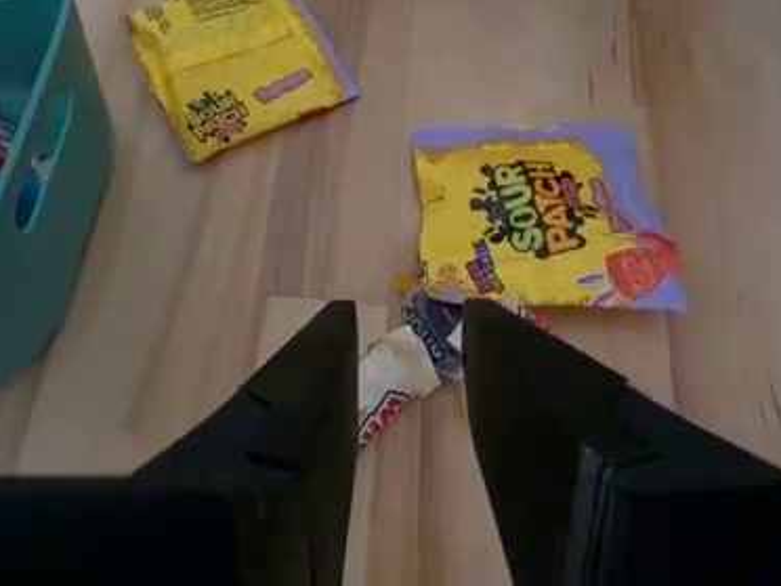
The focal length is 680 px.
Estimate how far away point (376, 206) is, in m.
0.249
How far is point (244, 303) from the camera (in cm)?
23.5
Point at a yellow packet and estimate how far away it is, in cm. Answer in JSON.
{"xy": [234, 49], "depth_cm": 27.2}
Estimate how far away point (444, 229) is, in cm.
23.0
